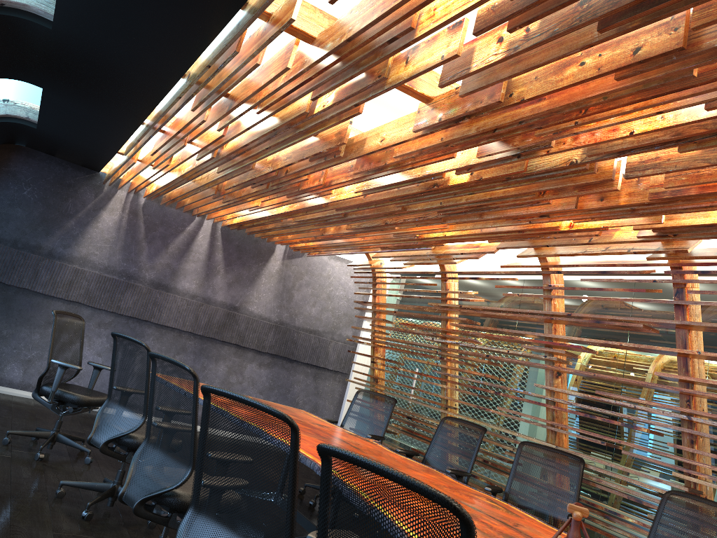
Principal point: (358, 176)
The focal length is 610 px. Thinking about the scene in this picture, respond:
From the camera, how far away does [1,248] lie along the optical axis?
26.2 feet

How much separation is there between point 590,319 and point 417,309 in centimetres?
263

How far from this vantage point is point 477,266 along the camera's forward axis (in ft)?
28.4

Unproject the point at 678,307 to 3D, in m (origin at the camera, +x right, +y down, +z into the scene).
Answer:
(2.47, 1.01, 4.75)

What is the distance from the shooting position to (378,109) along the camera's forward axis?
17.5ft

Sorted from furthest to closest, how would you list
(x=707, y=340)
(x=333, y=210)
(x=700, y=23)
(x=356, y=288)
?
(x=356, y=288), (x=333, y=210), (x=707, y=340), (x=700, y=23)

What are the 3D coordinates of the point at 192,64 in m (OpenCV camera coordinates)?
(-1.11, -0.75, 4.10)

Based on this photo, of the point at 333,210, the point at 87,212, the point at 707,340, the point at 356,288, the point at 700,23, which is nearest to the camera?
the point at 700,23

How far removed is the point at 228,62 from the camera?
3640 millimetres

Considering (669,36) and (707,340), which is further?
(707,340)

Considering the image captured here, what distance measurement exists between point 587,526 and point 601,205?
2.78 metres

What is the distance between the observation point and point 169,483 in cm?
332

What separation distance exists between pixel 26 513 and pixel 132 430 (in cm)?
78

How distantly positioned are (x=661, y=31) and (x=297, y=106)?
2.39m

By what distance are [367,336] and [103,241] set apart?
14.6 feet

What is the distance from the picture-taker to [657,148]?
10.7 feet

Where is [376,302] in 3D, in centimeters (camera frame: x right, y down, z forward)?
(24, 171, 835)

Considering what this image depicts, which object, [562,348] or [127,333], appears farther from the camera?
[127,333]

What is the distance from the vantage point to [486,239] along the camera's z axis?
605cm

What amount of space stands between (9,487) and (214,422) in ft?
9.61

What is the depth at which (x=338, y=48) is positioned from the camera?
3.10 meters

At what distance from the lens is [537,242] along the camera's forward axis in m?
5.69

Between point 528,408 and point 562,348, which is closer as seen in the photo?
point 562,348
